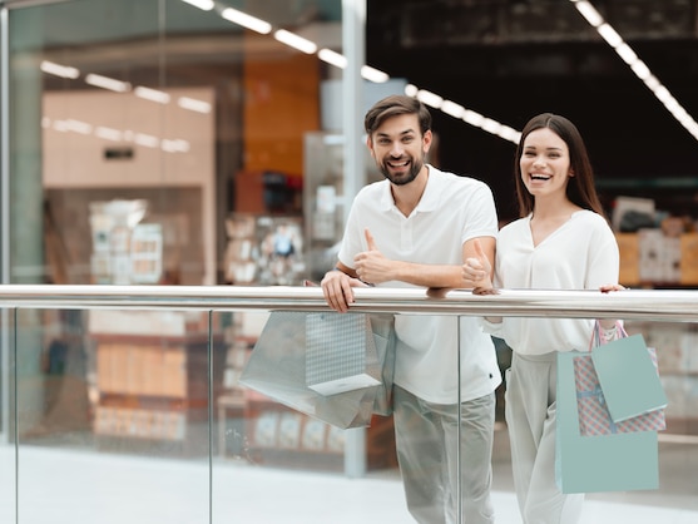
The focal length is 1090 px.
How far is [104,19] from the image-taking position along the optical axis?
8.01 meters

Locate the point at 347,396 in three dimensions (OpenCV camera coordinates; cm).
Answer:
(0, 46, 375)

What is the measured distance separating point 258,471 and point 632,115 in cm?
379

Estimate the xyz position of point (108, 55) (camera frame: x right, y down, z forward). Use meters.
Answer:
(-1.78, -1.52, 8.04)

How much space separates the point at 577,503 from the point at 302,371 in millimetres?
1036

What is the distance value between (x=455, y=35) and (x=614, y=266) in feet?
13.9

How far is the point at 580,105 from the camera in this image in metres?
7.03

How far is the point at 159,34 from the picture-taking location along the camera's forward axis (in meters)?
7.87

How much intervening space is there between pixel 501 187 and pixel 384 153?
133 inches

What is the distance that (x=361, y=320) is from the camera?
12.2ft

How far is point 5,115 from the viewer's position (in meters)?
8.54

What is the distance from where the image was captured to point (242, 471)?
4.23 meters

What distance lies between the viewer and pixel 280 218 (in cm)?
740

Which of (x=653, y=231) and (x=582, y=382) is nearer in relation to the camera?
(x=582, y=382)

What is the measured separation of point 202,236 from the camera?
7.73 metres

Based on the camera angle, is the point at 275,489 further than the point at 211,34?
No

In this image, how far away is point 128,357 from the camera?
7778mm

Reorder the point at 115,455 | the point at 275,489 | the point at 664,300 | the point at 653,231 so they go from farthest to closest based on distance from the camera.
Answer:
the point at 653,231 > the point at 115,455 > the point at 275,489 > the point at 664,300

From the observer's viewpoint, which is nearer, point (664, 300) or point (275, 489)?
point (664, 300)

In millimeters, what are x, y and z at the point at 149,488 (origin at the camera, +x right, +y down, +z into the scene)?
(-885, 1005, 4835)

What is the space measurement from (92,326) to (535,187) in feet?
17.0

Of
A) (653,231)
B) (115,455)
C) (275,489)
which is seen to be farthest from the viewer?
(653,231)

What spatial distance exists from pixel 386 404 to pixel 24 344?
2063mm
